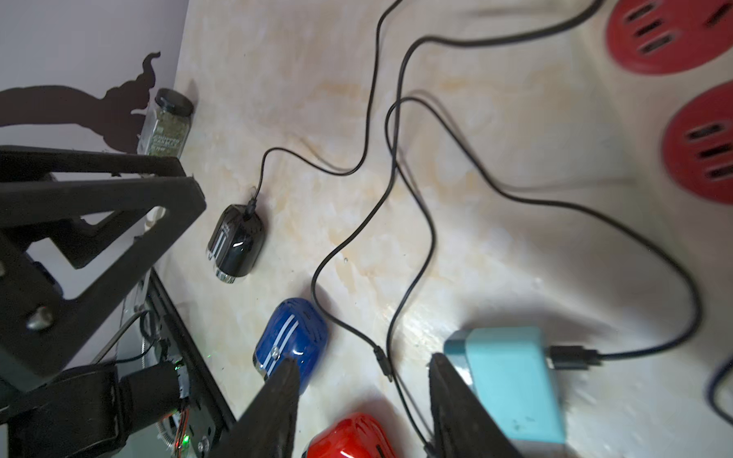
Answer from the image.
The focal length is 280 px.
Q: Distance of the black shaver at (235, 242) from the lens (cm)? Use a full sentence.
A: Looking through the camera, the black shaver at (235, 242) is about 26.5 centimetres away.
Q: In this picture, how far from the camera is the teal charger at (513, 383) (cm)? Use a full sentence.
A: The teal charger at (513, 383) sits 12.9 centimetres from the camera.
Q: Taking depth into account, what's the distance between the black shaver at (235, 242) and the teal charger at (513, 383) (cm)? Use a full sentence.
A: From the black shaver at (235, 242) to the teal charger at (513, 383) it is 24.2 centimetres.
